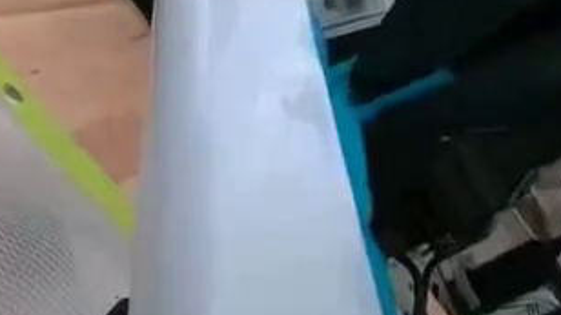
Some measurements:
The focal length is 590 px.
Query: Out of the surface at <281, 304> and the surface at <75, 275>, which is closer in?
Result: Looks like the surface at <281, 304>.
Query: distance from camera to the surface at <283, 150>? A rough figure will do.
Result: 8 cm.
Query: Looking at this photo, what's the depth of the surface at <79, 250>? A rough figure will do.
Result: Around 30 cm.
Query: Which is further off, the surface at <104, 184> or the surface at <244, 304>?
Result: The surface at <104, 184>, it's more distant.
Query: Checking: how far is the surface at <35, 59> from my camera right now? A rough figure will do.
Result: The surface at <35, 59> sits about 37 cm away.
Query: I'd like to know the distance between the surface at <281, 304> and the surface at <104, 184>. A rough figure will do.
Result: It comes to 30 cm.
